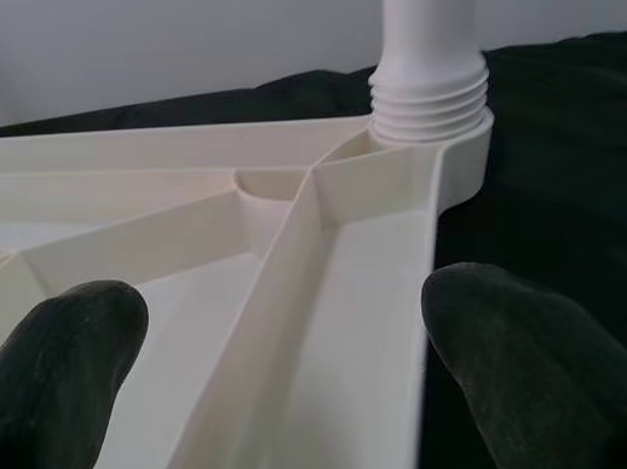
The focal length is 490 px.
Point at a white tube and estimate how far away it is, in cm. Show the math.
Position in the image: (429, 81)
Endpoints: (383, 53), (479, 53)
Apparent size = 479 − 383 = 96 px
True size ≈ 4.3 cm
Depth = focal length × true size / apparent size = 490 × 4.3 / 96 = 21.9 cm
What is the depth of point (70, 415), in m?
0.07
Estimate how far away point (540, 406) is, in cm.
6.7
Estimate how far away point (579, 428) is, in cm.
6.1
